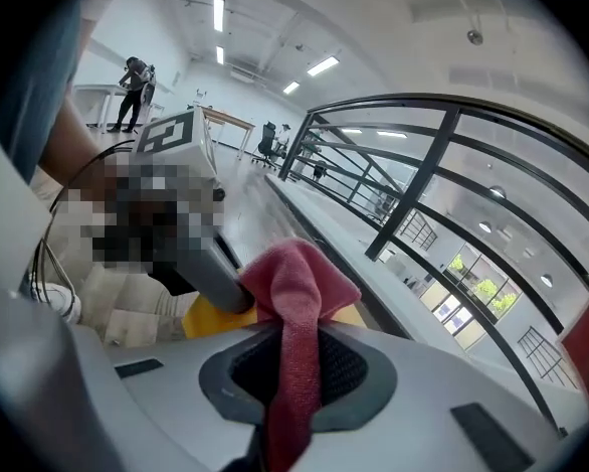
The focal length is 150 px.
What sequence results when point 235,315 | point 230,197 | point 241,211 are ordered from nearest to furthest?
point 235,315
point 241,211
point 230,197

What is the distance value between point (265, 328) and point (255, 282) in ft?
0.105

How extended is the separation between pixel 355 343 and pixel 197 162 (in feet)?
0.534

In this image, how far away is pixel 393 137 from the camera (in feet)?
12.766

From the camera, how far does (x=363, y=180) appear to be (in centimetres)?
77.3

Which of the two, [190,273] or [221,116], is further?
[221,116]

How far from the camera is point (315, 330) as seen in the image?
8.0 cm

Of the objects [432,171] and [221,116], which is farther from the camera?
[221,116]

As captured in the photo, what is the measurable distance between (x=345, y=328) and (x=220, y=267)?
3.51 inches

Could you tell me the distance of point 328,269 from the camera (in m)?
0.105

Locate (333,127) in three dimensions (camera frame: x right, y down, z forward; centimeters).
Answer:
(32.3, -94.2, 113.9)

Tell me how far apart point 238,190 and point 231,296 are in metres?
1.116

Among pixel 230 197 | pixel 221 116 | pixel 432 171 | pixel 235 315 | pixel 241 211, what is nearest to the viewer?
pixel 235 315

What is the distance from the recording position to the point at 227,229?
0.578 m

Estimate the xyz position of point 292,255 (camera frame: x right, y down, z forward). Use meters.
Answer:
(-0.001, 0.012, 0.097)

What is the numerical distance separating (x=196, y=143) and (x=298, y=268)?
4.46 inches

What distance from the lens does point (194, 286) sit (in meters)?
0.092

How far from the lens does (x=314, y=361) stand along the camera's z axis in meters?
0.073

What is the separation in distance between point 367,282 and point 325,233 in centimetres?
33.9

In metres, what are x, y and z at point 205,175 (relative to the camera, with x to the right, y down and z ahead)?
(-0.088, -0.060, 0.134)

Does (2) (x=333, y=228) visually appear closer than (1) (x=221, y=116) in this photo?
Yes

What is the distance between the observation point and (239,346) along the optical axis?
0.200 feet

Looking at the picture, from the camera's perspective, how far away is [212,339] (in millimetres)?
64
